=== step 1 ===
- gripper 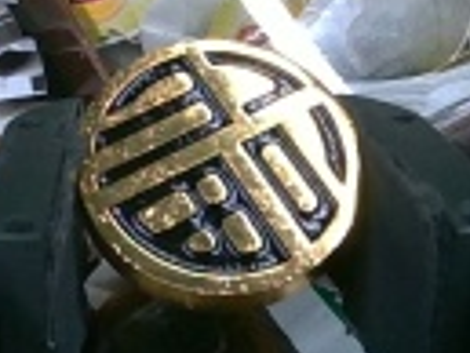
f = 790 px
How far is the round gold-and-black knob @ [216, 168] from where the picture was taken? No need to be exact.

0.09 metres.

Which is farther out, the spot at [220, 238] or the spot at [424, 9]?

The spot at [424, 9].

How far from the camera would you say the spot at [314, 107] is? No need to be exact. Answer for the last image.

0.09 metres.

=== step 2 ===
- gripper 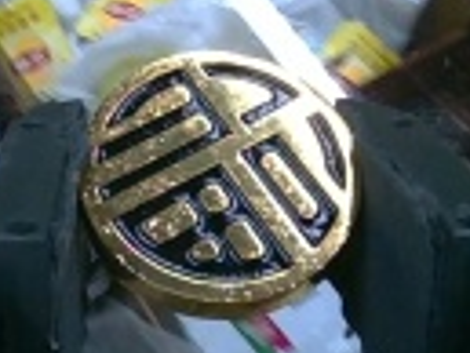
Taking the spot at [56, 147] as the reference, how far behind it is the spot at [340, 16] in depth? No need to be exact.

0.16 metres.

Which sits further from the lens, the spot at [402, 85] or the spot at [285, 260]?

The spot at [402, 85].

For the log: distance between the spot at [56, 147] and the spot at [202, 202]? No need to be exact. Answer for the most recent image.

0.02 metres.

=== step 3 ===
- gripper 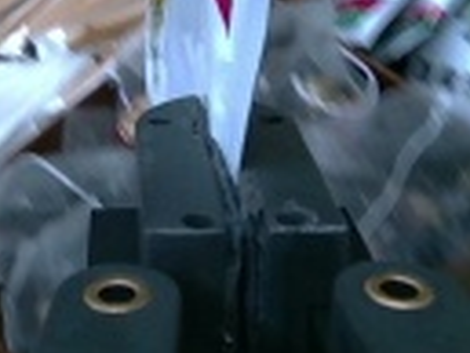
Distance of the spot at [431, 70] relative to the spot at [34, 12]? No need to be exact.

0.16 metres.

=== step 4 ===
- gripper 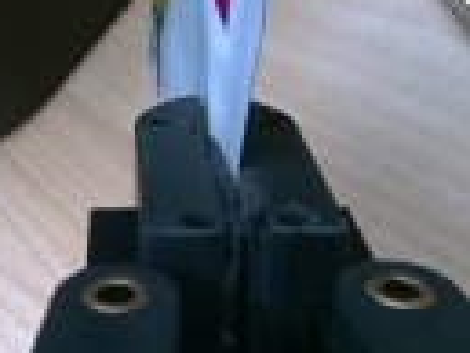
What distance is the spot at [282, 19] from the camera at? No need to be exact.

0.18 metres.

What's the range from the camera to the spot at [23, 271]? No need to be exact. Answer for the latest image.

0.18 metres.

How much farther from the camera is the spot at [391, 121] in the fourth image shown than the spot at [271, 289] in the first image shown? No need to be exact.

0.08 metres.

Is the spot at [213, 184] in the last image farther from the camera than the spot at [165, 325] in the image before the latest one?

Yes.

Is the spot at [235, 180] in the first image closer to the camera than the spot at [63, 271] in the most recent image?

Yes.

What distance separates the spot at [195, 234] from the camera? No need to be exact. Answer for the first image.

0.09 metres.

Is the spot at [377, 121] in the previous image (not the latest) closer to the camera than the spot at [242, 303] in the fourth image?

No.

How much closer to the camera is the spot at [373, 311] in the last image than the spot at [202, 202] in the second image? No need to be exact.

0.02 metres.

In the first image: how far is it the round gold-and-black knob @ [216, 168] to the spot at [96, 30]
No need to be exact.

0.08 metres.

